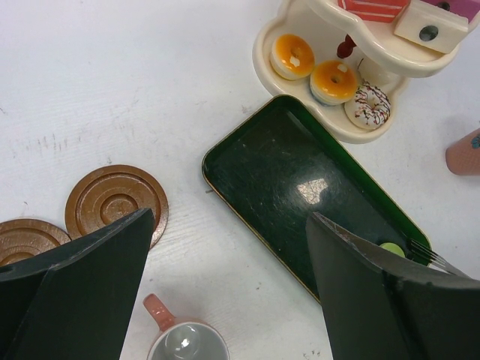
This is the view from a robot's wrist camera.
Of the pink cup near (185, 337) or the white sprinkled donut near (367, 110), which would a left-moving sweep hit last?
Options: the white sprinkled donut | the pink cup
the pink cup
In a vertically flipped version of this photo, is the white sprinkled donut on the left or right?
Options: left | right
right
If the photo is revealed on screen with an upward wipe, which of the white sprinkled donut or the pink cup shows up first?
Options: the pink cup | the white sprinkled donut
the pink cup
